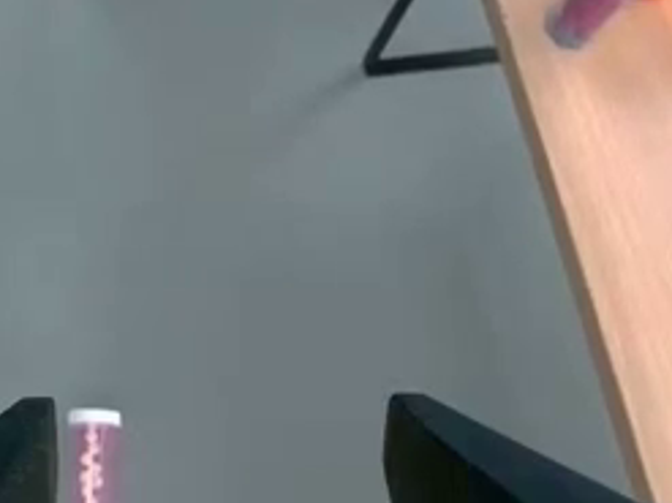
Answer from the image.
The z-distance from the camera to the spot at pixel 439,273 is 52.7 cm.
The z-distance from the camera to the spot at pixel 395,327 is 50.9 cm.
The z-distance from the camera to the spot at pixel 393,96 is 56.2 cm.
